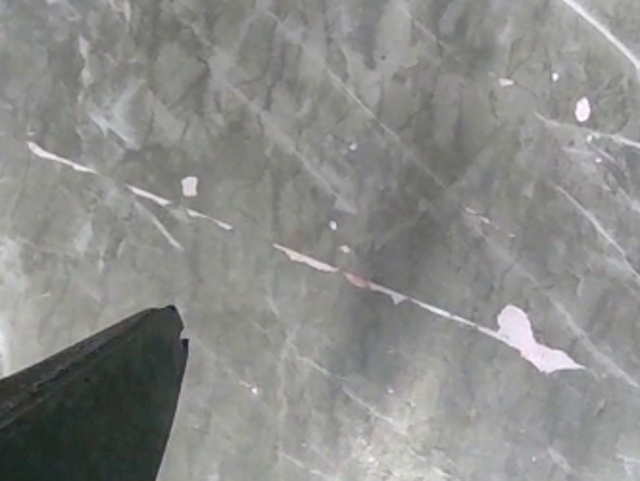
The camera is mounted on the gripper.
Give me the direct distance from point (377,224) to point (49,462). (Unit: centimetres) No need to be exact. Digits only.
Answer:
20
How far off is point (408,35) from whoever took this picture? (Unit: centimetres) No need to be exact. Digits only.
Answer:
30
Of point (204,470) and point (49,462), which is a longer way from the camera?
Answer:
point (204,470)
